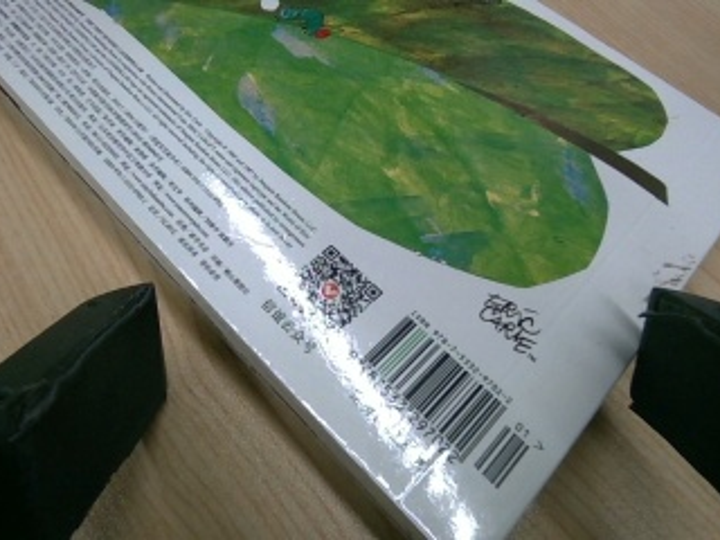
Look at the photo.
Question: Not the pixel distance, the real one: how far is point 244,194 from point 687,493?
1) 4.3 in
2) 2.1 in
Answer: 1) 4.3 in

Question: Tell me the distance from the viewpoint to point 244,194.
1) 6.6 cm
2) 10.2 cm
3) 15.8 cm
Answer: 2) 10.2 cm

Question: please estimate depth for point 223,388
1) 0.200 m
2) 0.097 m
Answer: 2) 0.097 m

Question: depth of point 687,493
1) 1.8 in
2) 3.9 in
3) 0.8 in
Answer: 2) 3.9 in

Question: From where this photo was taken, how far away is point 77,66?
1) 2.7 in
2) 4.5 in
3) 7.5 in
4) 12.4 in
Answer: 2) 4.5 in

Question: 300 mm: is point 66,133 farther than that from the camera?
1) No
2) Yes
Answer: 1) No

